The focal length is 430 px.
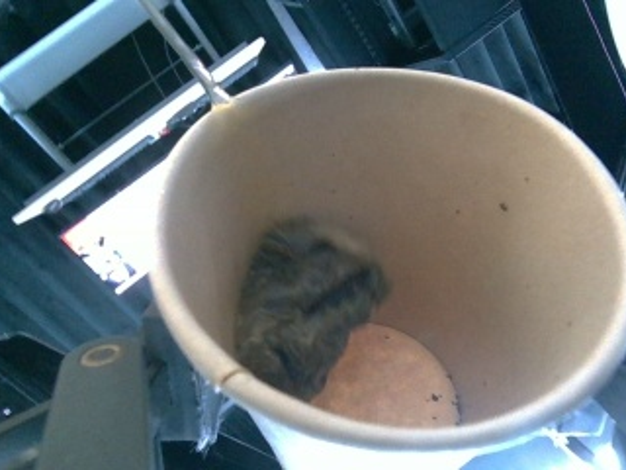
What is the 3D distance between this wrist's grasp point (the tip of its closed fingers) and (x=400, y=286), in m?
0.041

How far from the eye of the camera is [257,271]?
115 millimetres

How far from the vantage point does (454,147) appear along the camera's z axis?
0.099 meters

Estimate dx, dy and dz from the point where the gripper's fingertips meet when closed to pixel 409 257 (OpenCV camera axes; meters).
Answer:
(0.019, 0.001, 0.025)

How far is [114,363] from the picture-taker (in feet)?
0.212

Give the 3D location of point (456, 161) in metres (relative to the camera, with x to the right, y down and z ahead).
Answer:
(0.035, -0.018, 0.101)

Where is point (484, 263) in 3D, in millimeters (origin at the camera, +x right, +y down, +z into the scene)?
(44, 7, 109)

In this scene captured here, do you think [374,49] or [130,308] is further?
[130,308]

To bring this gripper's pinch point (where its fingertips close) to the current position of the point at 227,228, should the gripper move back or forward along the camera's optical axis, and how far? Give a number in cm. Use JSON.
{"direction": "back", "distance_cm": 1.8}

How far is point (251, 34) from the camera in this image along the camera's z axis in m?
1.920

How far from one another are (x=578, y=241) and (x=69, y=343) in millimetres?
2544

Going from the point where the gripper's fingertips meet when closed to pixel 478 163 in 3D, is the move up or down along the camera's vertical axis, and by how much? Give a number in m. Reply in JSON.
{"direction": "up", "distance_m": 0.023}

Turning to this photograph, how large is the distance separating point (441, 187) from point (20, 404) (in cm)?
138.6

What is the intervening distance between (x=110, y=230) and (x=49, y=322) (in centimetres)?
66.9

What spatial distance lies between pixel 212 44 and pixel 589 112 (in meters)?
1.812

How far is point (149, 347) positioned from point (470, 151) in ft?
0.254

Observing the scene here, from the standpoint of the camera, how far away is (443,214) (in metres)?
0.117

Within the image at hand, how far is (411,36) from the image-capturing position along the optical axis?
1.900 meters

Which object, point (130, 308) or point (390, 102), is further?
point (130, 308)

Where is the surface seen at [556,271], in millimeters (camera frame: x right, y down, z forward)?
(48, 7, 82)

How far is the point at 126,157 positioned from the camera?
1.781m

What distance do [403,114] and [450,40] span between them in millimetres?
1940

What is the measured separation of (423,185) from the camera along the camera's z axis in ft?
0.375

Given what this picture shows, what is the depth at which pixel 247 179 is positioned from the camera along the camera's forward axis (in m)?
0.096

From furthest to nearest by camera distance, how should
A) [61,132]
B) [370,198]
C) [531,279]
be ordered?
[61,132] → [370,198] → [531,279]

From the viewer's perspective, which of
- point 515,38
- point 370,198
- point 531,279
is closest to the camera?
point 531,279

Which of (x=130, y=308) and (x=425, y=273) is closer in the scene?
(x=425, y=273)
